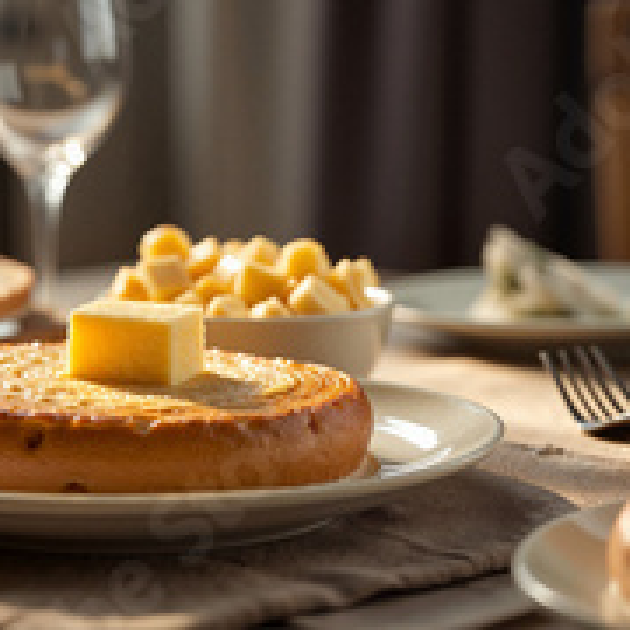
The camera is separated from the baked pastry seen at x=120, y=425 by 1.067 m.
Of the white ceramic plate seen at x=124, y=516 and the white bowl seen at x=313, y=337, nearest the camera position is the white ceramic plate.
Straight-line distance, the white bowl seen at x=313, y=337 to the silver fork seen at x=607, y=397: 0.140 m.
